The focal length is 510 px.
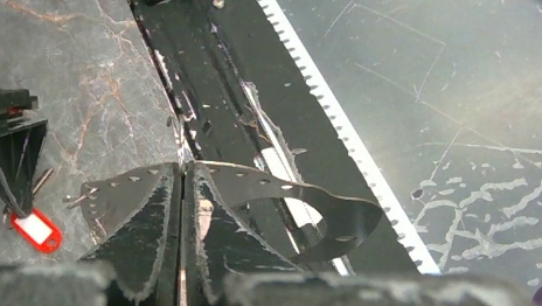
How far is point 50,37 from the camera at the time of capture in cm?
45.8

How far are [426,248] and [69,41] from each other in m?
0.358

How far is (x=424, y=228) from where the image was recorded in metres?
0.408

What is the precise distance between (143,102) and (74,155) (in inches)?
3.00

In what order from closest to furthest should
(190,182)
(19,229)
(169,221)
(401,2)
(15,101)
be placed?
(169,221), (190,182), (15,101), (19,229), (401,2)

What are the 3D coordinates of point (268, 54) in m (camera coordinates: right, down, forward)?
(-0.004, -0.090, 0.459)

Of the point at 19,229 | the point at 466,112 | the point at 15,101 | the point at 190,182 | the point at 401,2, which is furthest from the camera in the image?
the point at 401,2

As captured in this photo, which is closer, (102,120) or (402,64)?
(102,120)

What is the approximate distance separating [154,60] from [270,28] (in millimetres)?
112

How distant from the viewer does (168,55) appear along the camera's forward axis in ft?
1.497

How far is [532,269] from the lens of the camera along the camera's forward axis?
40.2cm

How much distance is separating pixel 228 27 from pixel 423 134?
0.640 feet

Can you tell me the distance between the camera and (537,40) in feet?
1.576

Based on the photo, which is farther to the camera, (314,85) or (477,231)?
(314,85)

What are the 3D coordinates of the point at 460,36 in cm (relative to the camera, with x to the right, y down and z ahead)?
(16.8, -10.6, 47.9)

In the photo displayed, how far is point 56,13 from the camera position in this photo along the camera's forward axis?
470 millimetres

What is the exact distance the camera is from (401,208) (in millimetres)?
414

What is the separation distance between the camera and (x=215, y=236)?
94 millimetres

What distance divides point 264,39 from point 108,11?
15.8 cm

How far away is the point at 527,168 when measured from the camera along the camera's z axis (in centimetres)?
43.2

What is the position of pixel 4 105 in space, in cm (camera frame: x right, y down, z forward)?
(-17.8, -3.1, 31.4)

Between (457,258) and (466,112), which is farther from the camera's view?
(466,112)

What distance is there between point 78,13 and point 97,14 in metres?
0.020
